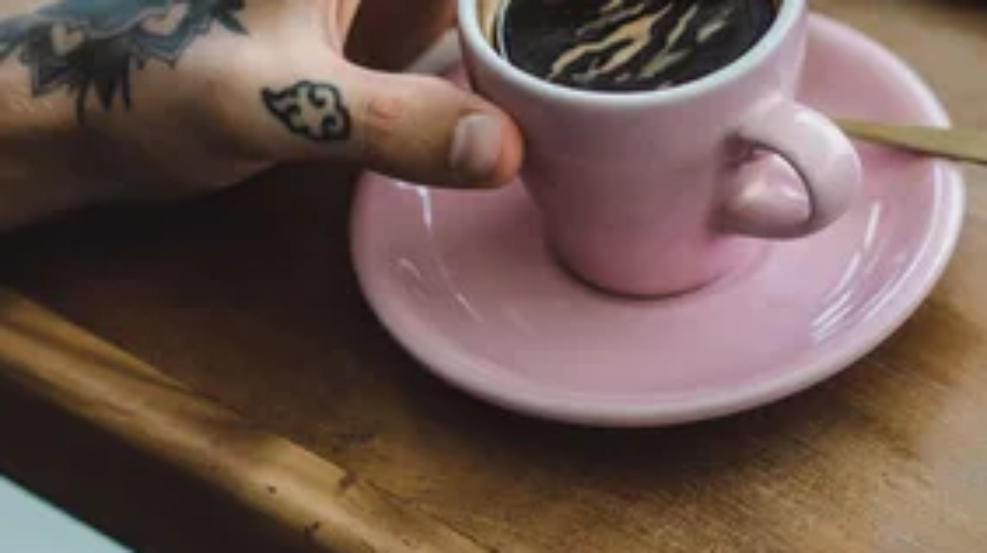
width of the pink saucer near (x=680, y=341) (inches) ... 5.4
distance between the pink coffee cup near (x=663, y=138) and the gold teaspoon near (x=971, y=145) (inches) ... 3.4
